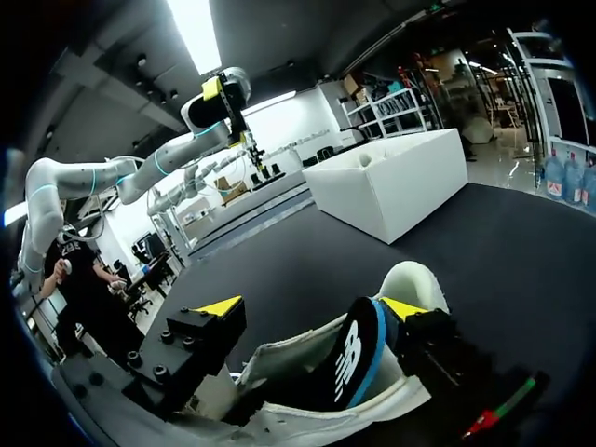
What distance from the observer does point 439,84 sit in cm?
218.4

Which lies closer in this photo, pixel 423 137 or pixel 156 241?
pixel 423 137

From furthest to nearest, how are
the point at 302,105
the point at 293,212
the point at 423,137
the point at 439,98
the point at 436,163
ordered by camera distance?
the point at 302,105 → the point at 439,98 → the point at 293,212 → the point at 423,137 → the point at 436,163

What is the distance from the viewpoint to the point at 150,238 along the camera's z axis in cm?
187.4

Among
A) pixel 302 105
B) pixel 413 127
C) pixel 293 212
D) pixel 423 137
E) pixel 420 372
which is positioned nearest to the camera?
pixel 420 372

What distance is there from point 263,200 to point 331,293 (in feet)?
4.148

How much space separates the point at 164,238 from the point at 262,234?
185.5cm

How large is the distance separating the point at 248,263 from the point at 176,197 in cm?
143.0

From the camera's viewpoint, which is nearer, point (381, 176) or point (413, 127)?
point (381, 176)

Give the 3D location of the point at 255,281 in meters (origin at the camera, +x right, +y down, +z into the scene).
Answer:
(-0.125, 0.117, 0.412)

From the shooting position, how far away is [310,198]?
849mm

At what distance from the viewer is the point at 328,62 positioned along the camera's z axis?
3.466 meters

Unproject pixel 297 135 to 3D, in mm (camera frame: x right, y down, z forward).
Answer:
(-330, -2142, 4109)

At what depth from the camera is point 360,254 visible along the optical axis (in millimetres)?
340

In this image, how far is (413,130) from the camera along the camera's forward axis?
2901mm

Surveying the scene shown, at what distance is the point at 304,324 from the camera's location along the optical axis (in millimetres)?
249

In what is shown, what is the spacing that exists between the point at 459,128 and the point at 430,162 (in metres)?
4.498

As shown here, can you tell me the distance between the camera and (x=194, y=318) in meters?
0.070

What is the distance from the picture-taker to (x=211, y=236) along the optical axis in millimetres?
1169

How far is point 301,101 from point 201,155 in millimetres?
4532

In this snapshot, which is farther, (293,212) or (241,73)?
(293,212)

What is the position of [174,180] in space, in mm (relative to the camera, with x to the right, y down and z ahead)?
(-2727, -974, 3105)

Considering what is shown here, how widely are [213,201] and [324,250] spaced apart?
13.782 feet
